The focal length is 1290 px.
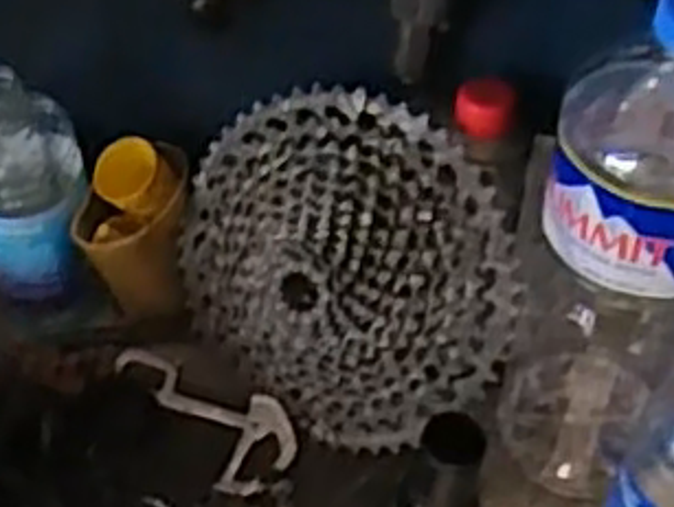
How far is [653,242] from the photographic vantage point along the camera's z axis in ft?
1.799

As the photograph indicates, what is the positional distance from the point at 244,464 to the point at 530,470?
0.158 m

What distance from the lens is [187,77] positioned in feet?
2.368

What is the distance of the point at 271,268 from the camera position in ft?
2.204

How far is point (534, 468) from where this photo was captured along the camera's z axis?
726 millimetres

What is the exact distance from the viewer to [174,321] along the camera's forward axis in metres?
0.780

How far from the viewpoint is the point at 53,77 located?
0.718 m

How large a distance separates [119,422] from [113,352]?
6.3 cm

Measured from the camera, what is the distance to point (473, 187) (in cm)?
65.2

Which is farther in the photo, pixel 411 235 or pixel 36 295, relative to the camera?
pixel 36 295

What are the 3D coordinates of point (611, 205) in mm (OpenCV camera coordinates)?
(113, -20, 547)

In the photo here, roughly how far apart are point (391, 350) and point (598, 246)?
0.151 meters

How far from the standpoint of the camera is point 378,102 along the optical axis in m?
0.665

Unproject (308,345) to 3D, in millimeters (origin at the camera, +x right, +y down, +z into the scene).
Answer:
(-15, 49, 683)

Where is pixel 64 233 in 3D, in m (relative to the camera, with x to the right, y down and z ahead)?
(-0.156, -0.011, 0.730)

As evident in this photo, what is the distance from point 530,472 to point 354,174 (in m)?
0.198

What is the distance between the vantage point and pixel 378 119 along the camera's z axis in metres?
0.663

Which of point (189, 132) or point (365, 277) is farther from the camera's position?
point (189, 132)

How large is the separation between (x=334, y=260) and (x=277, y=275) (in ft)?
0.104

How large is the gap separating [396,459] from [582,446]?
11.1 cm

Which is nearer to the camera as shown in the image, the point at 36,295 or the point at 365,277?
the point at 365,277
